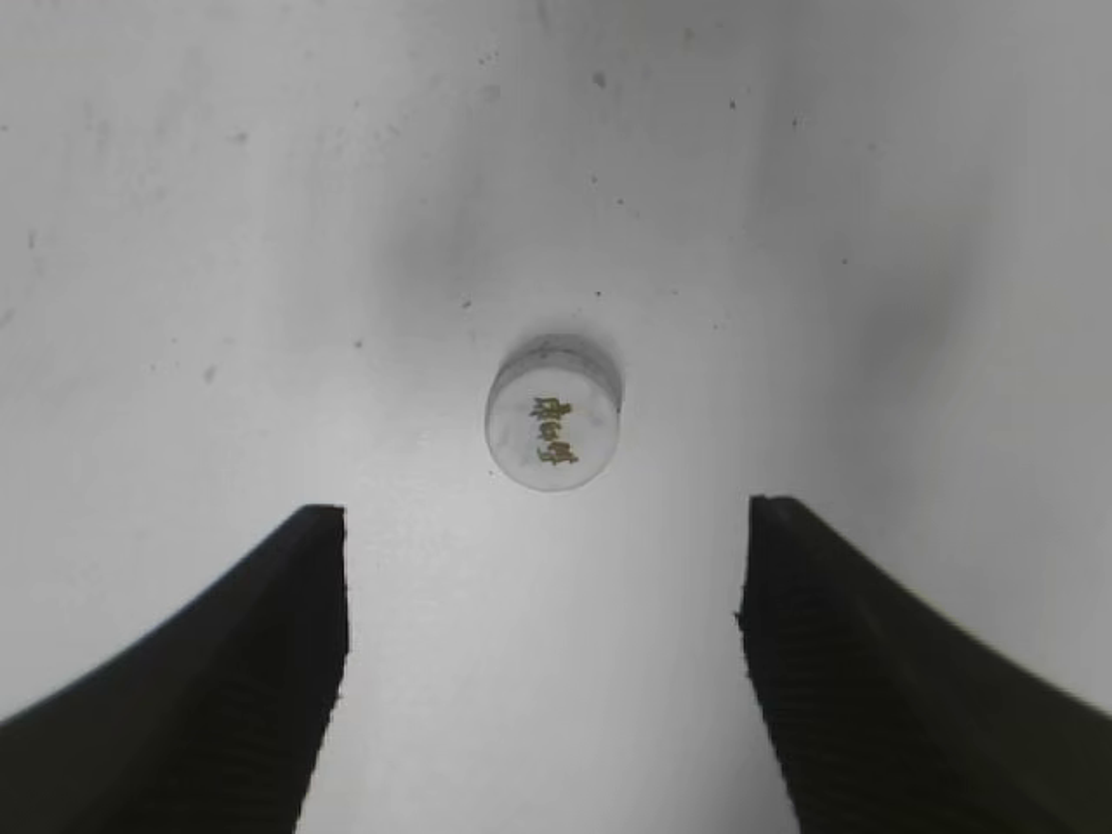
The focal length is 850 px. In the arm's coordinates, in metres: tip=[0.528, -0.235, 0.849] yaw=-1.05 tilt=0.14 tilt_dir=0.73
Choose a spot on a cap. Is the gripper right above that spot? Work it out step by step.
Cap: at (553, 416)
Where the gripper would land: (554, 424)
Error right in the picture ≈ 0.000 m
Error up in the picture ≈ 0.001 m
Picture right, in the arm's axes = (cos(yaw), sin(yaw)) = (cos(-1.05), sin(-1.05)) = (0.498, -0.867)
Picture up, in the arm's axes = (-sin(yaw), cos(yaw)) = (0.867, 0.498)
Move = error right * picture right + error up * picture up = 0.000 * (0.498, -0.867) + 0.001 * (0.867, 0.498) = (0.001, 0.000) m
Target = tip + move = (0.528, -0.235) + (0.001, 0.000) = (0.529, -0.235) m
Length of the move = sqrt(0.001^2 + 0.000^2) = 0.001 m
Lined up (within 0.02 m)? 0.001 < 0.02, so yes
